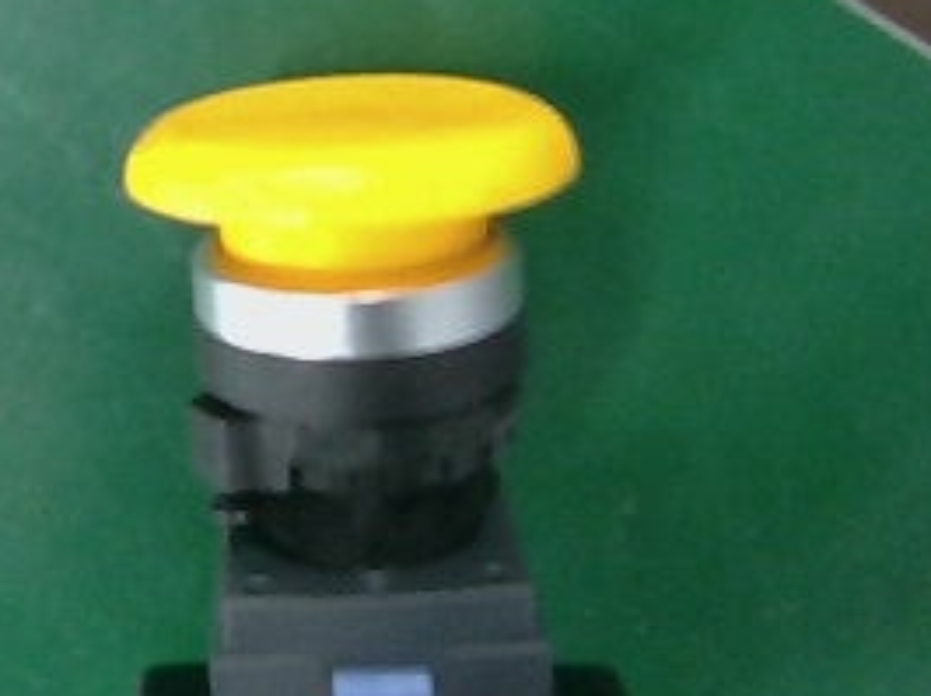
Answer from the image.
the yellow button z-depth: 14 cm
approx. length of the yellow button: 4 cm
